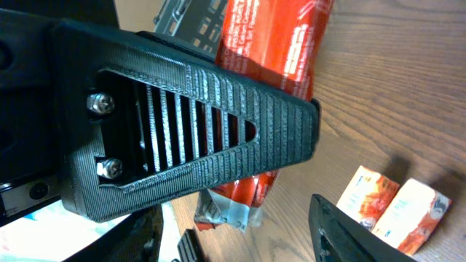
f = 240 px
Question: State the gripper-frame displacement from the fingertips to the small orange box near (408, 221). In mm, please. A rough figure will do. Return JSON. Count left and up and forward as positive.
Answer: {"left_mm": -169, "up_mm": -101, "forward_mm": 96}

Question: The pinched orange packet near (371, 189): left or right of the hand? Return JSON.
Answer: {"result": "right"}

Question: How far ahead of your fingertips is the pinched orange packet near (371, 189), counting only the way the gripper faces (mm)? A rough figure will do. Return JSON.
Answer: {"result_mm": 139}

